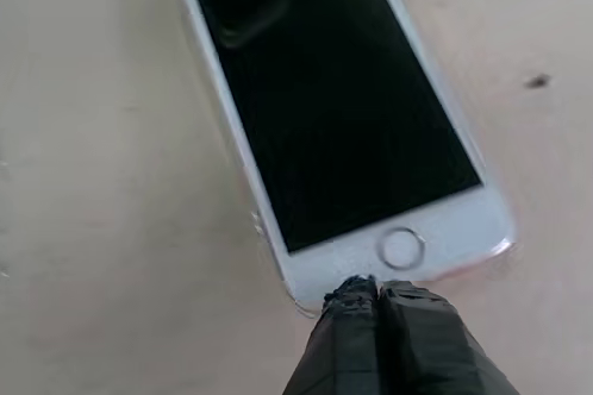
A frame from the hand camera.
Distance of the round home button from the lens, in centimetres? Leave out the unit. 12
